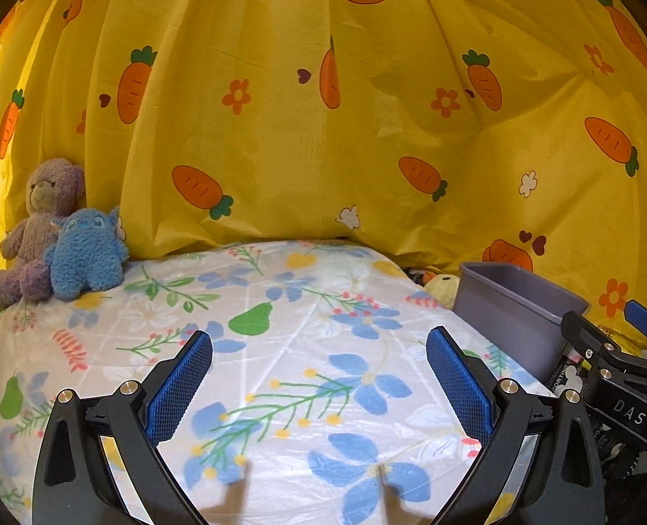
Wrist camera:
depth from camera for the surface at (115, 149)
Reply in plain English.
That's 0.408 m.
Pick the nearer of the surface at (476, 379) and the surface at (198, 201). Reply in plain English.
The surface at (476, 379), by the look of it.
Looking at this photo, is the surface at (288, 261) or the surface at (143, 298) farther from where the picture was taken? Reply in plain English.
The surface at (288, 261) is deeper.
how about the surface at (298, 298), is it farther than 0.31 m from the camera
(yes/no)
yes
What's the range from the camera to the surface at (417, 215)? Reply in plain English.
That's 0.697 m.
